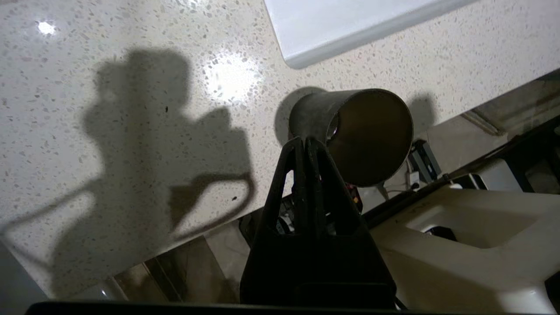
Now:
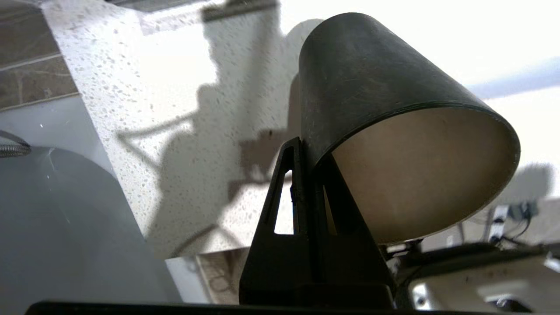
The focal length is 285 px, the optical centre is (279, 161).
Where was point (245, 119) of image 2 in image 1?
[133, 98]
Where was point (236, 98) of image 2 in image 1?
[117, 76]
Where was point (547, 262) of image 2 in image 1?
[452, 185]
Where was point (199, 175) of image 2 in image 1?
[91, 176]
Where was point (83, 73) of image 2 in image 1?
out of view
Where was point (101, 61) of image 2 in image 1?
out of view
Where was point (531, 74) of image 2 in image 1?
[394, 18]
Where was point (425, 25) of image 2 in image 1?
out of view
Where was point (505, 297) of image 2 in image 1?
[431, 227]
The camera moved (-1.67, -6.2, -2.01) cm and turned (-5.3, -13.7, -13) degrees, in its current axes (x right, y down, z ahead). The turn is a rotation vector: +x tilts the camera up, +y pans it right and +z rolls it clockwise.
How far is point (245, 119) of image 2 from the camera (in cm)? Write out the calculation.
Match in image 1: (133, 98)
Lens distortion: small
Without the rotation = (133, 98) rotated by (5.3, 13.7, 13) degrees = (227, 54)
Shift in y = 54 - 119 = -65 px
Pixels from centre = 54 - 161 = -107 px
Depth = (focal length * move down - pixels from centre * move ahead) / shift = (285 * (-6.2) - (-107) * (-2.01)) / (-65) = (-1767 - 215.07) / (-65) = -1982.07 / (-65) = 30.5 cm
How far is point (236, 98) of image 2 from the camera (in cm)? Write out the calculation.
Match in image 1: (117, 76)
Lens distortion: small
Without the rotation = (117, 76) rotated by (5.3, 13.7, 13) degrees = (217, 30)
Shift in y = 30 - 98 = -68 px
Pixels from centre = 30 - 161 = -131 px
Depth = (focal length * move down - pixels from centre * move ahead) / shift = (285 * (-6.2) - (-131) * (-2.01)) / (-68) = (-1767 - 263.31) / (-68) = -2030.31 / (-68) = 29.9 cm
